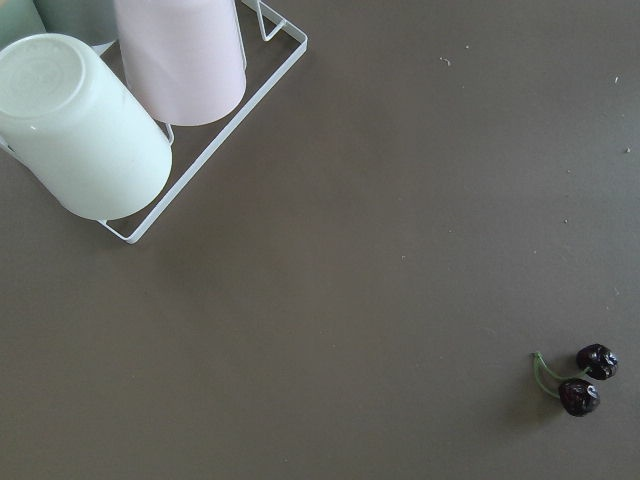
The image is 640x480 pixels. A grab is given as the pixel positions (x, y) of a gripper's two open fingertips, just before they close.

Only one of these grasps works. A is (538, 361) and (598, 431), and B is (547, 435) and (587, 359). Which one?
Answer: A

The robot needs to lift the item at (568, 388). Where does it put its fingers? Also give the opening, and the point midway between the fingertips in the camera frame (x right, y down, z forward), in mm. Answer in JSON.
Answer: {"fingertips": [[553, 371], [586, 416]], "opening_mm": 42, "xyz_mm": [196, 119, 364]}

